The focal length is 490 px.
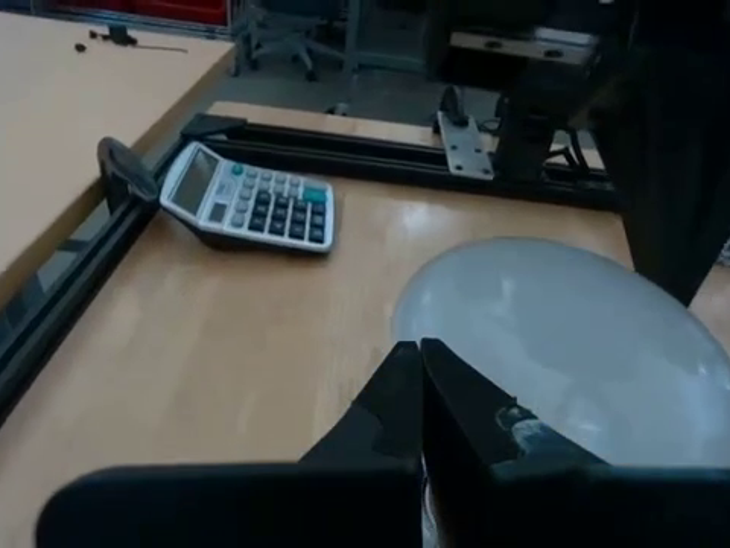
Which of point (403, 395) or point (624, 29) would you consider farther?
point (624, 29)

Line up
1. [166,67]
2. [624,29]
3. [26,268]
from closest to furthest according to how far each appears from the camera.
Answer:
[624,29]
[26,268]
[166,67]

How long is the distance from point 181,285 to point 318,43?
132.47 inches

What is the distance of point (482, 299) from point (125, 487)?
0.377 ft

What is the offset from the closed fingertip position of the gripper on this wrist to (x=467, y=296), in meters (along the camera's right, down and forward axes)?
(0.017, -0.014, 0.030)

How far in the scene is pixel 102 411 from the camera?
282mm

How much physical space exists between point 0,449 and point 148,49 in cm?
72.9

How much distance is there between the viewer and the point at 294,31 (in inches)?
136.27

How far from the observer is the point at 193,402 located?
0.294 metres

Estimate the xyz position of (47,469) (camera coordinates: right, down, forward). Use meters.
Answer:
(-0.162, 0.100, 0.252)

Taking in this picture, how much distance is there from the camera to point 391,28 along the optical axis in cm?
289.8

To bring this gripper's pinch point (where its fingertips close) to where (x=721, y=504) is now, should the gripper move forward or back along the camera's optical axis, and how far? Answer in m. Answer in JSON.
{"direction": "back", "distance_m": 0.073}

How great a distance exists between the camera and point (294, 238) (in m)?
0.412

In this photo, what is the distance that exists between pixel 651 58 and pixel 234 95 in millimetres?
3009

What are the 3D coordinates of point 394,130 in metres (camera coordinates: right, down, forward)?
(0.041, -0.195, 0.670)

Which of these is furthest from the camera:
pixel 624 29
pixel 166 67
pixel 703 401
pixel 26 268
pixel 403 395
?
pixel 166 67

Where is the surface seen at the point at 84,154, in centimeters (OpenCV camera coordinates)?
(-28.6, -12.2, 50.6)

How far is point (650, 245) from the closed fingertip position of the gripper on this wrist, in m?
0.099

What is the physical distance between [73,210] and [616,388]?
1.492 feet

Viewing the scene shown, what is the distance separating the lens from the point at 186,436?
0.277 metres

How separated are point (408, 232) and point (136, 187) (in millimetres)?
245

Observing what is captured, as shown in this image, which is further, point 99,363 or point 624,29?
point 99,363

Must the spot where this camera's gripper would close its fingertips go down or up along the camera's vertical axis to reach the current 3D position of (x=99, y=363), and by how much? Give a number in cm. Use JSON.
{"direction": "down", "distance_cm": 3.6}

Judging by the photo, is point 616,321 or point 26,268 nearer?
point 616,321

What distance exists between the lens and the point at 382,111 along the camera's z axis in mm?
2927

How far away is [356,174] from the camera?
541mm

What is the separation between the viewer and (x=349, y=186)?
1.738 feet
